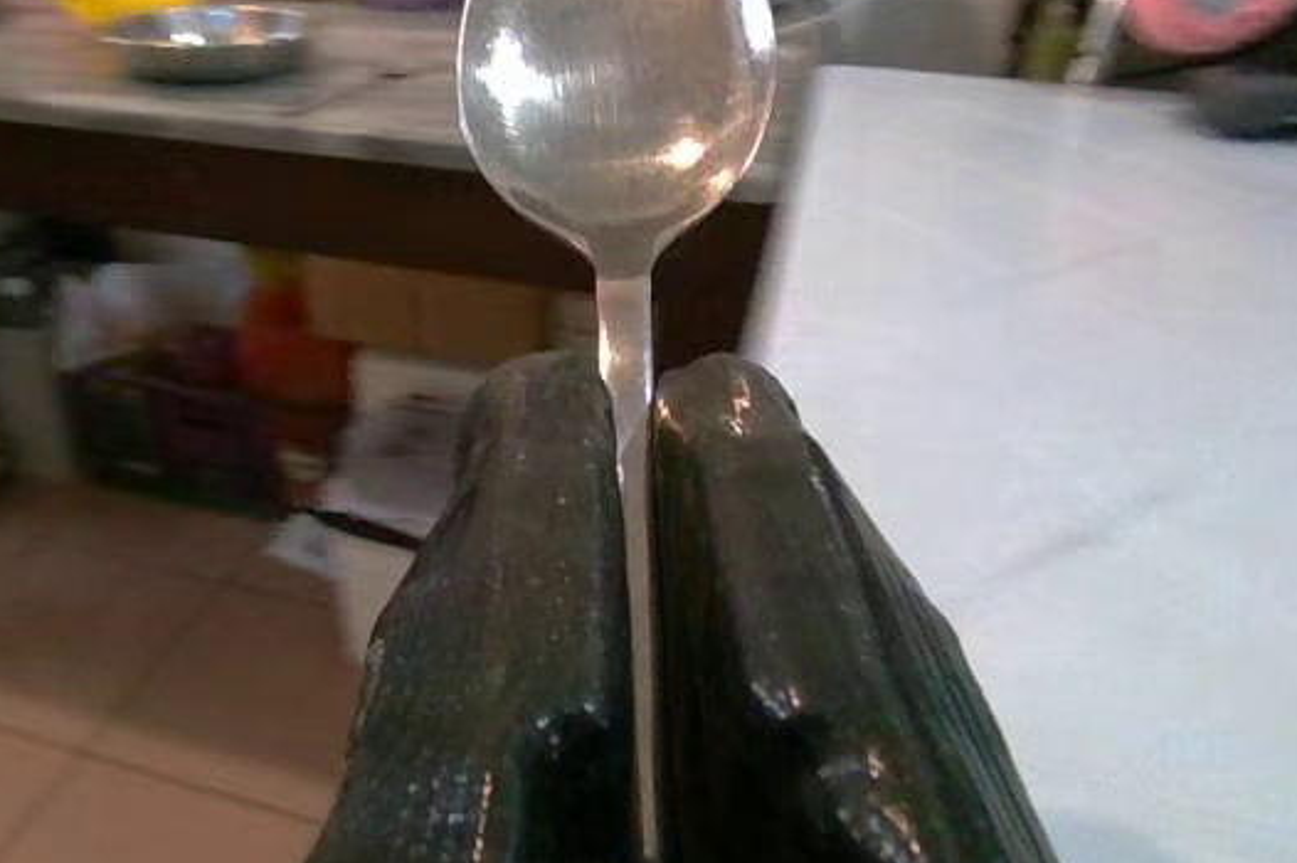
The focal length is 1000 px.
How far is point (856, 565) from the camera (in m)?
0.065
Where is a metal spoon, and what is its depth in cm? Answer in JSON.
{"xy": [615, 33], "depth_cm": 12.0}
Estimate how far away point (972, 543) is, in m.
0.244
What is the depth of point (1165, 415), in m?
0.308
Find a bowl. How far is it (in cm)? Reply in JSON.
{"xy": [237, 45], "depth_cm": 68.5}
